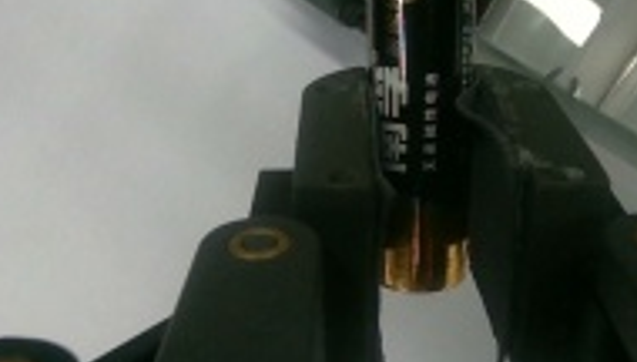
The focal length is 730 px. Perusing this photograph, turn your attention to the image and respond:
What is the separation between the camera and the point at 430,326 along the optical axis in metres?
0.16

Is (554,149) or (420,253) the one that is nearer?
(554,149)

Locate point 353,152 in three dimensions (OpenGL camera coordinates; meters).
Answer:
(0.004, 0.003, -0.083)

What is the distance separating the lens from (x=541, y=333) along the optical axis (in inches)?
3.09

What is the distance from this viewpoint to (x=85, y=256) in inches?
7.91

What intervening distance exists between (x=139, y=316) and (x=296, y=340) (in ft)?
0.46

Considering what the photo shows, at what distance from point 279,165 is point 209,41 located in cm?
4.0

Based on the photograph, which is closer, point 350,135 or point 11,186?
point 350,135

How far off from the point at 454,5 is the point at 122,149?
0.13 meters

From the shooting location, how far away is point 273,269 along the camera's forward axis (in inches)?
2.75

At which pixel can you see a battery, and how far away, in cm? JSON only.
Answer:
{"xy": [414, 98], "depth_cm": 9.3}

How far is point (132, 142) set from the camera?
0.20 meters

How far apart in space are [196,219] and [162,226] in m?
0.01

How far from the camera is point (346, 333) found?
7.9 cm

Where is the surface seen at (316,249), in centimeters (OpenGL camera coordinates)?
(0.0, -0.7, -7.3)

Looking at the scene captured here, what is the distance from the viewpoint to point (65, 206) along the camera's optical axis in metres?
0.20

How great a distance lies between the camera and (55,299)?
0.20 meters
